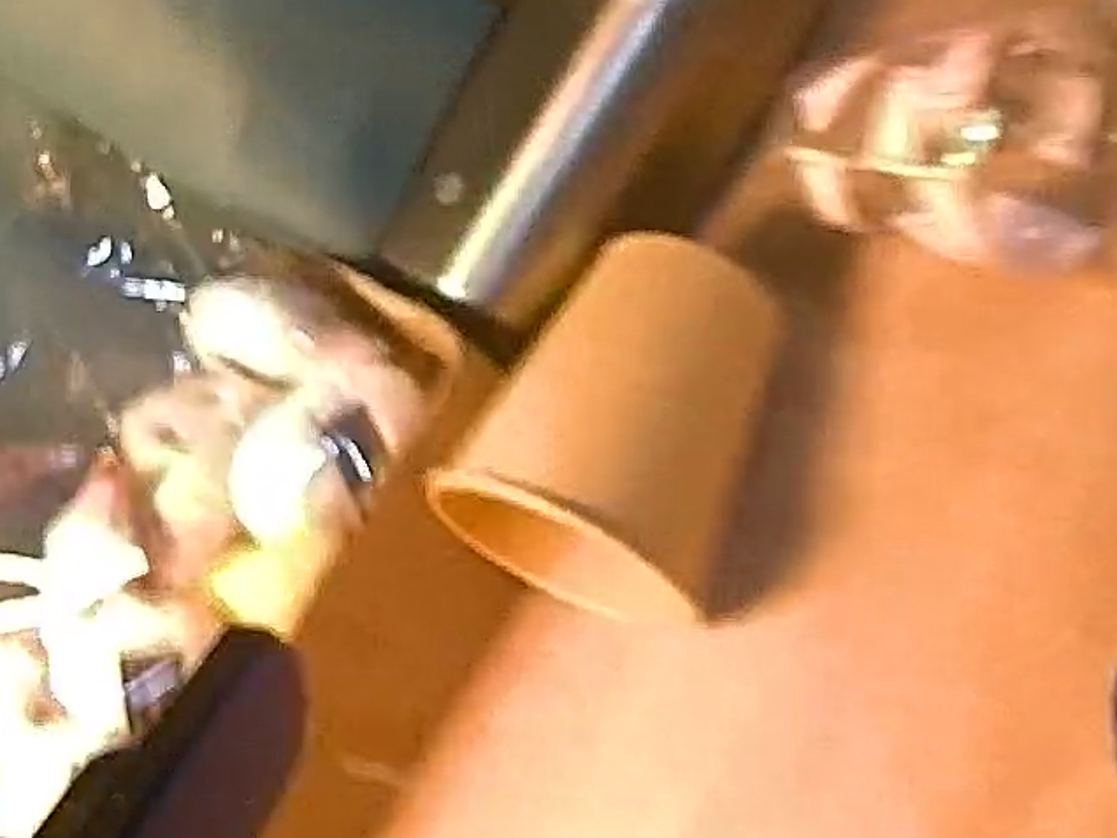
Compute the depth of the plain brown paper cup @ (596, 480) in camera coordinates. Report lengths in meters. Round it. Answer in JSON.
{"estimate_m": 0.22}
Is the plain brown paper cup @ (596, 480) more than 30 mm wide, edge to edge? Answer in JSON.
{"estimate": true}
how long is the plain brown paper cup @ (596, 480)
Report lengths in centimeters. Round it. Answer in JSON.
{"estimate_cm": 10}
